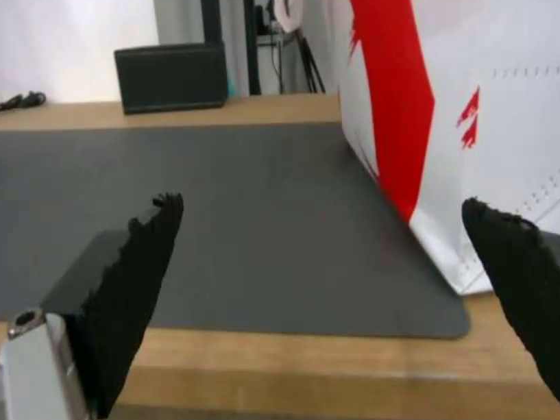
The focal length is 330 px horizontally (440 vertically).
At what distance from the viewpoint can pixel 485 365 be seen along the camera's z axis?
154 mm

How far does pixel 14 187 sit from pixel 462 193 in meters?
0.486

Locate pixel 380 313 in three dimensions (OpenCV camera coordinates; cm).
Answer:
(5.6, 4.3, 18.4)

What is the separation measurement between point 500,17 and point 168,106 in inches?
24.92

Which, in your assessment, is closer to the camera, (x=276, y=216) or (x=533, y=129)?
(x=533, y=129)

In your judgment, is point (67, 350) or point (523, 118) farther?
point (523, 118)

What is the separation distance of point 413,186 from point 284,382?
0.369 ft

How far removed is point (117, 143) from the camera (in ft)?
1.737

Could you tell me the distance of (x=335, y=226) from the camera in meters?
0.266

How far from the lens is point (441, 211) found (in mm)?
185

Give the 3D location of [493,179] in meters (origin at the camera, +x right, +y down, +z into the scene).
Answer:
(0.114, -0.012, 0.171)

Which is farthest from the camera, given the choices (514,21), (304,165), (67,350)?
(304,165)

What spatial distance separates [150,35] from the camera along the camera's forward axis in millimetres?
792

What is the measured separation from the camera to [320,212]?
28.8cm

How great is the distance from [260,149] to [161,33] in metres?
0.516

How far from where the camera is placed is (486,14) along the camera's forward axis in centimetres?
15.6

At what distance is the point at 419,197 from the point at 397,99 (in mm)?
46

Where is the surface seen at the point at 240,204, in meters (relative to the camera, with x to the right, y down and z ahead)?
(-0.036, -0.004, 0.314)

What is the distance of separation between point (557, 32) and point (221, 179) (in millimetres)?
294

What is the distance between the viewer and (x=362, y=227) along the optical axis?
26.0cm

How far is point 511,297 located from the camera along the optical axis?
96 mm

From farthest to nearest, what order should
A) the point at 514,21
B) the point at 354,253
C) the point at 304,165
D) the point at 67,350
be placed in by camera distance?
1. the point at 304,165
2. the point at 354,253
3. the point at 514,21
4. the point at 67,350

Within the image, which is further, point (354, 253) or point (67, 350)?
point (354, 253)
